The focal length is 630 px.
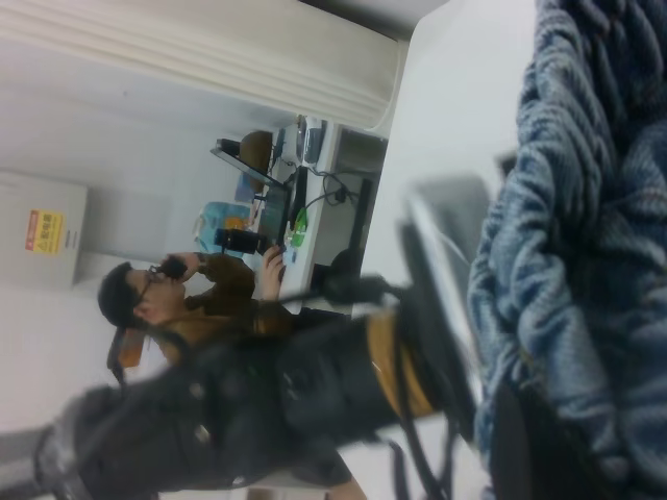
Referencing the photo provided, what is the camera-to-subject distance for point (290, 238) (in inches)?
80.80

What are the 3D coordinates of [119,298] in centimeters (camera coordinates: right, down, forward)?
(-75.3, 15.2, 229.9)

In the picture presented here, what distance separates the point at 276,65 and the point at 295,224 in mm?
1118

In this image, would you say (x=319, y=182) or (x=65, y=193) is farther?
(x=65, y=193)

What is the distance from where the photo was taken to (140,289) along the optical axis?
231.2 centimetres

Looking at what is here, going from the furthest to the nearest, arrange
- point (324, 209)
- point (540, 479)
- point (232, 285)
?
point (232, 285)
point (324, 209)
point (540, 479)

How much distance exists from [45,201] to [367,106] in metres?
2.885

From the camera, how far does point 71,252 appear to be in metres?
3.548

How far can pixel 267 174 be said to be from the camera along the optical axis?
8.764 feet

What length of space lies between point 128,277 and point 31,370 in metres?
1.599

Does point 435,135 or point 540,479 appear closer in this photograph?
point 540,479

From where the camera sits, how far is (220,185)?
337.2cm

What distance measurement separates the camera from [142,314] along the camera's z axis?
228.8 centimetres

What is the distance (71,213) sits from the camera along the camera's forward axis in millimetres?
3468

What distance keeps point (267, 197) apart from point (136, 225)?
3.869 ft

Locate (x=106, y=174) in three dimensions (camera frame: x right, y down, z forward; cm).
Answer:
(-114.7, -42.6, 330.9)

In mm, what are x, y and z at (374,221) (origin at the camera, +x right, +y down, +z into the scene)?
(66, -50, 896)

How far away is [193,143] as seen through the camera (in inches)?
126.63

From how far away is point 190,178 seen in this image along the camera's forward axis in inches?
131.45

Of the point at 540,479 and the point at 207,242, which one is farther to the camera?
the point at 207,242

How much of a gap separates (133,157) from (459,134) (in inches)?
111.77

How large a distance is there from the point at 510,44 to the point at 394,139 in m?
0.284

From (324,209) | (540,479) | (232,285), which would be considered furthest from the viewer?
(232,285)
